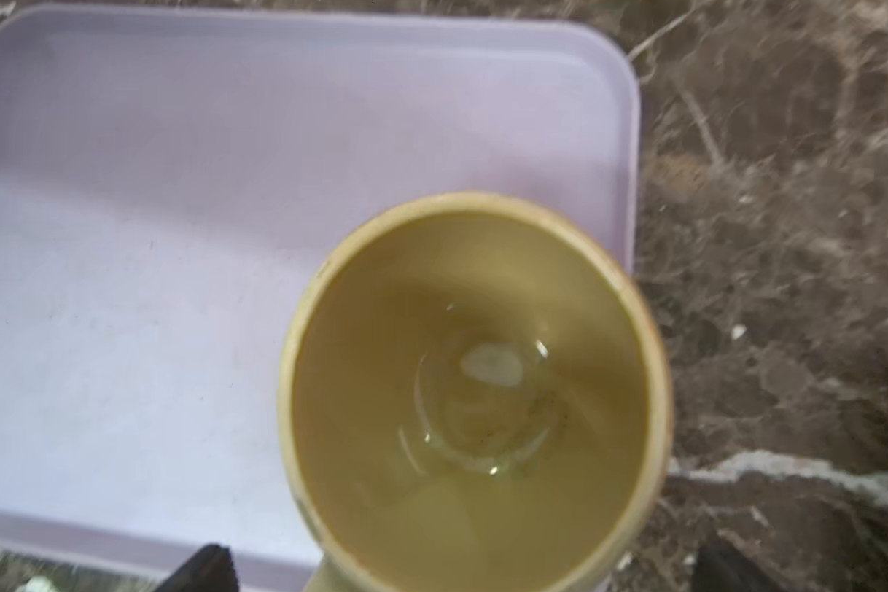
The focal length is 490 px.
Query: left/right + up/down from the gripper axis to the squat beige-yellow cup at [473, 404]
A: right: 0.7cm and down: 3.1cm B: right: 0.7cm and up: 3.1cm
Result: A
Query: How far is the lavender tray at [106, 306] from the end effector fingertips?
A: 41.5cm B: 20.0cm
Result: B
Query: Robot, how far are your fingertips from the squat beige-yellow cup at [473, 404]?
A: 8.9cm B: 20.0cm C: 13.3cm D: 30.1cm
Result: A
